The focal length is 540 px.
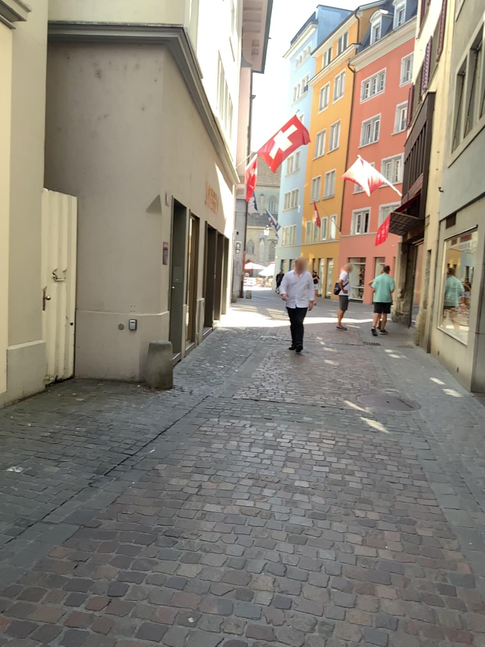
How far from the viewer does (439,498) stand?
360 centimetres

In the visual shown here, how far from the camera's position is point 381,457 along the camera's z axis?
4.32 metres

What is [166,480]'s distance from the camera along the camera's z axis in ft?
11.8

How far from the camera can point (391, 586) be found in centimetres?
251

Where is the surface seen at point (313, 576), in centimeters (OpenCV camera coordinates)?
(33, 119, 254)

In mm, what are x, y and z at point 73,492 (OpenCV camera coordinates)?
(-1055, 1060, 3350)

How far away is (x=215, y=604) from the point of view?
228 cm

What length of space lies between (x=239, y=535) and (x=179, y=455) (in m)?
1.35

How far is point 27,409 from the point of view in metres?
4.92

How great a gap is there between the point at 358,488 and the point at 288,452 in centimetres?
78

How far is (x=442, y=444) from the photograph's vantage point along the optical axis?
480 cm

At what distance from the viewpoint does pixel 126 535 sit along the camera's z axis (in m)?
2.82

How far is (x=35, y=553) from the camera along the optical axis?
8.65ft

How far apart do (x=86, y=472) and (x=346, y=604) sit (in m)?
2.02

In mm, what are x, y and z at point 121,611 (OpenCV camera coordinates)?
(-499, 1183, 2207)
